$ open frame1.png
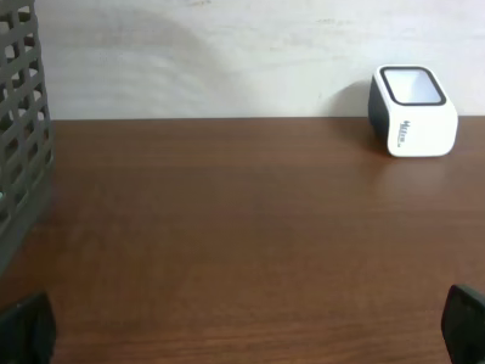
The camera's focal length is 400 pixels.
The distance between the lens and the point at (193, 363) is 27.1 cm.
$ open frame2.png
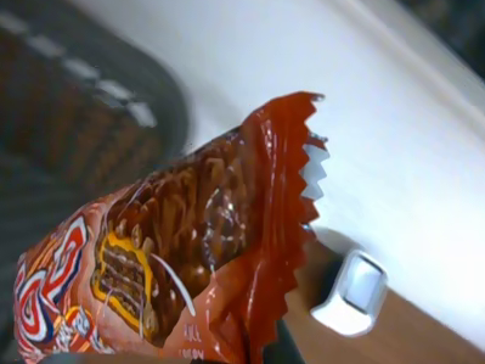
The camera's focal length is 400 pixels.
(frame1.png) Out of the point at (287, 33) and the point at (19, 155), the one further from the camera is the point at (287, 33).
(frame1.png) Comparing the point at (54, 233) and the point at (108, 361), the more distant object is the point at (54, 233).
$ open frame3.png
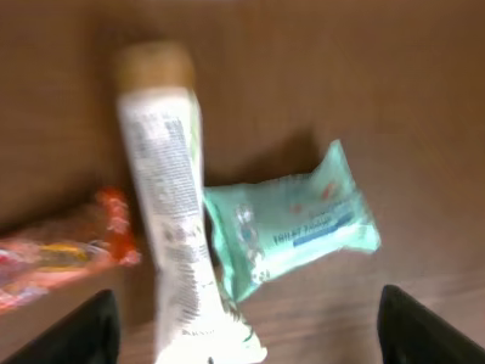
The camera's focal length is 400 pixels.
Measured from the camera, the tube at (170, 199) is 25.2 cm away.
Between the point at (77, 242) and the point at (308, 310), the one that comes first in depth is the point at (77, 242).
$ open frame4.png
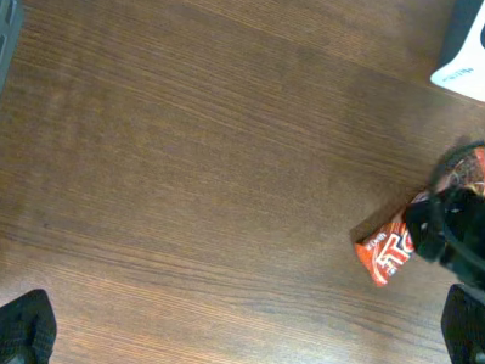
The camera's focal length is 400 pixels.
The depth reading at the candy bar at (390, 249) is 40.6 cm.
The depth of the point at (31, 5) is 37.1 cm.
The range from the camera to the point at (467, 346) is 8.5 cm.
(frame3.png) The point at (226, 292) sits 27.3 cm from the camera.
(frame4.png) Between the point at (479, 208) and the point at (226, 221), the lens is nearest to the point at (479, 208).
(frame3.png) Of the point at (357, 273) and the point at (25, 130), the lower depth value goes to the point at (25, 130).
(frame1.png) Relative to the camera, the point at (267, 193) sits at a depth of 44.7 cm.
